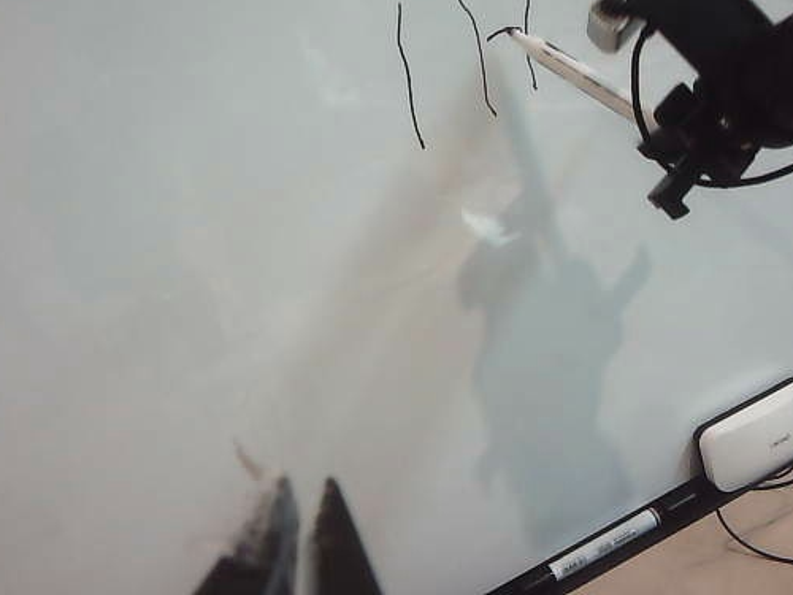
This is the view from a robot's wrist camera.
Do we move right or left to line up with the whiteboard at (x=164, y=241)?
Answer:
left
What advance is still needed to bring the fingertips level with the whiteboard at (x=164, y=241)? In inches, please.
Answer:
13.6in
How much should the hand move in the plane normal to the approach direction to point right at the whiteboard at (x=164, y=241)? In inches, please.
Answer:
left by 5.3in, down by 6.6in
